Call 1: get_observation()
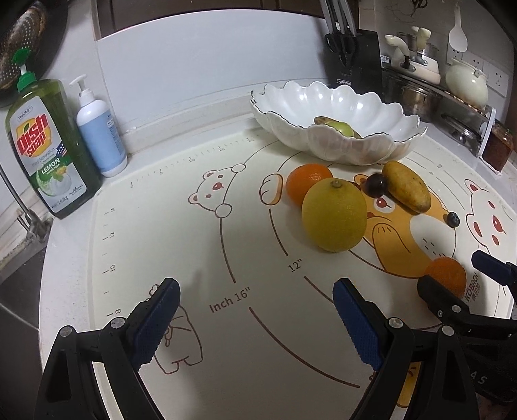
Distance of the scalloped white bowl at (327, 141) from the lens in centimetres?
Approx. 20.7 cm.
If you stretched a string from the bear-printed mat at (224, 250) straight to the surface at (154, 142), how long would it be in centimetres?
Approx. 30.0 cm.
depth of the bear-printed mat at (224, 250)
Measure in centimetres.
Approx. 18.0 cm.
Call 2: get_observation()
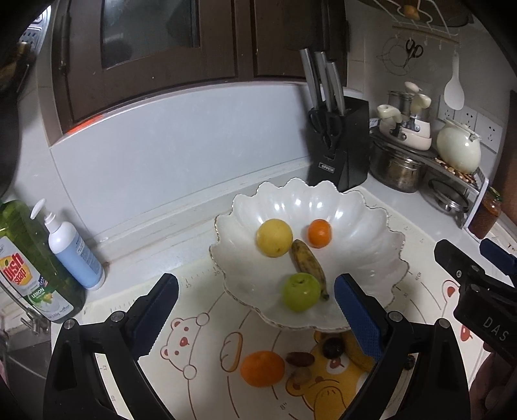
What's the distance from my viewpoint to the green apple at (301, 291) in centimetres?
Approx. 21.7 cm.
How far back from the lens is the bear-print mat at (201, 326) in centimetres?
Approx. 23.1 cm.
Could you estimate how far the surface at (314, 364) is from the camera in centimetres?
Approx. 18.5 cm.
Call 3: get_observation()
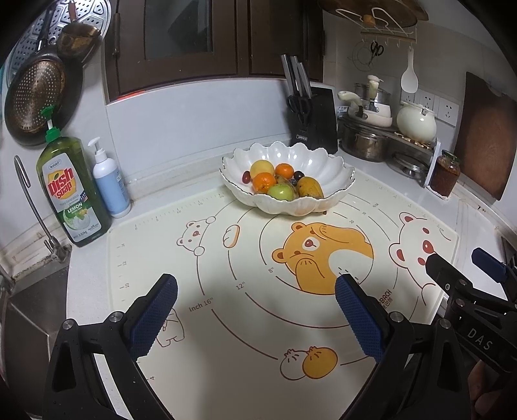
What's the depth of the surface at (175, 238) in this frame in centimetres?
Approx. 33.1 cm.
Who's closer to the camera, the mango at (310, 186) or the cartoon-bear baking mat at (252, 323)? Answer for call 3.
The cartoon-bear baking mat.
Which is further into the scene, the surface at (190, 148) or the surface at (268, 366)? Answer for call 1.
The surface at (190, 148).
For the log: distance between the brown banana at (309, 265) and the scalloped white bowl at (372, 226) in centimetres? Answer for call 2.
Approx. 14.3 cm.
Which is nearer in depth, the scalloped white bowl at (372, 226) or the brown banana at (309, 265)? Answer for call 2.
The brown banana.
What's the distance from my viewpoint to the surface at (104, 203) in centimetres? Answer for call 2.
Approx. 27.2 cm.
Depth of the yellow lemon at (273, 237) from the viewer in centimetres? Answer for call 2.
Approx. 28.1 cm.
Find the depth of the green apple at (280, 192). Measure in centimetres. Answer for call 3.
Approx. 35.2 cm.
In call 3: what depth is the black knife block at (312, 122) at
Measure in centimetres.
Approx. 50.9 cm.
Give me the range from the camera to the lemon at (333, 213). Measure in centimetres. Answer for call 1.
Approx. 13.5 cm.
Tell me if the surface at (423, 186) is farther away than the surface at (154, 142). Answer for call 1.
Nope.
